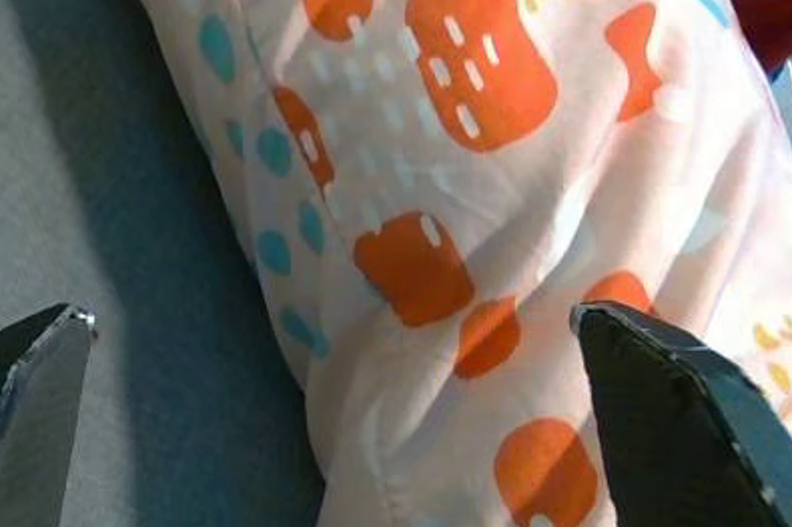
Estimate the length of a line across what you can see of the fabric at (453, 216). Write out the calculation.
Actual size ~ 15.9 cm
Edge pixels: (262, 283), (772, 105)
Size in the image = sqrt((772 - 262)**2 + (283 - 105)**2) = 540 px
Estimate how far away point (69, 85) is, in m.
0.239
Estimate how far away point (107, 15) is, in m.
0.258
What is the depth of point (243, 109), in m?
0.225
